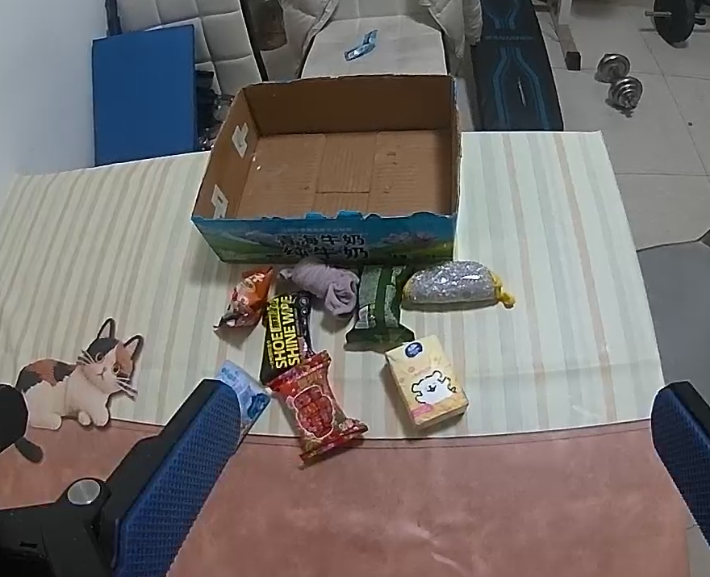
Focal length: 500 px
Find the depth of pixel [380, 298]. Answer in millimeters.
I'd estimate 578 mm.
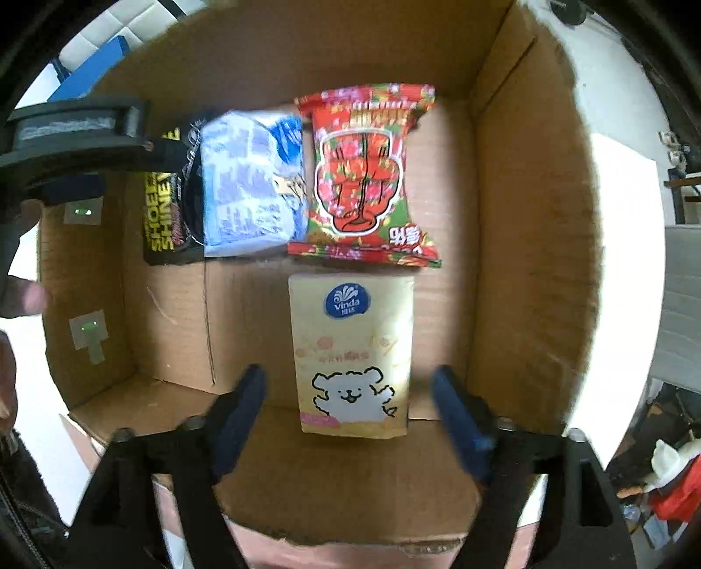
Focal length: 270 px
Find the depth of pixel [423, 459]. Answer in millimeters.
I'd estimate 135 mm.
